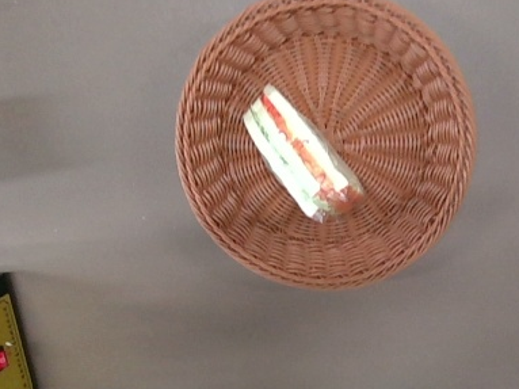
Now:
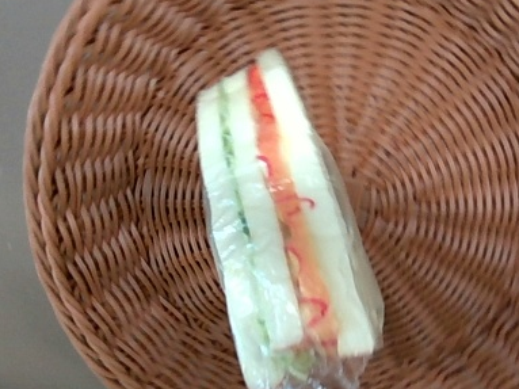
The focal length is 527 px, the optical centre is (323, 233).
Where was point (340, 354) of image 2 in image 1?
[336, 191]
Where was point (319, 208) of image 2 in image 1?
[310, 141]
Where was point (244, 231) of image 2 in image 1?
[283, 161]
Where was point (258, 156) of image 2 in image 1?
[279, 131]
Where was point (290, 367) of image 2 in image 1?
[320, 204]
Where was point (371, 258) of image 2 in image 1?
[347, 161]
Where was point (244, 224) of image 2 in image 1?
[283, 159]
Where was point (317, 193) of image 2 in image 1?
[308, 136]
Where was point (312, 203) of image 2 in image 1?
[307, 141]
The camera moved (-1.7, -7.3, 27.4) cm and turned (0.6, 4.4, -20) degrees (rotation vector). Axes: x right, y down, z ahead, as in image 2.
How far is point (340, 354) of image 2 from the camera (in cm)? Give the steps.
Match in image 1: (336, 191)
Lens distortion: small
Without the rotation = (336, 191) rotated by (-0.6, -4.4, 20) degrees = (309, 196)
Shift in y = 196 - 354 = -158 px
Pixels from centre = 196 - 233 = -37 px
Depth = (focal length × move down - pixels from centre × move ahead) / shift = (527 × (-7.3) - (-37) × 27.4) / (-158) = (-3847.1 - (-1013.8)) / (-158) = -2833.3 / (-158) = 17.9 cm
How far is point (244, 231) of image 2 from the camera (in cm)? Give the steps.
Match in image 1: (283, 161)
Lens distortion: small
Without the rotation = (283, 161) rotated by (-0.6, -4.4, 20) degrees = (269, 150)
Shift in y = 150 - 231 = -81 px
Pixels from centre = 150 - 233 = -83 px
Depth = (focal length × move down - pixels from centre × move ahead) / shift = (527 × (-7.3) - (-83) × 27.4) / (-81) = (-3847.1 - (-2274.2)) / (-81) = -1572.9 / (-81) = 19.4 cm
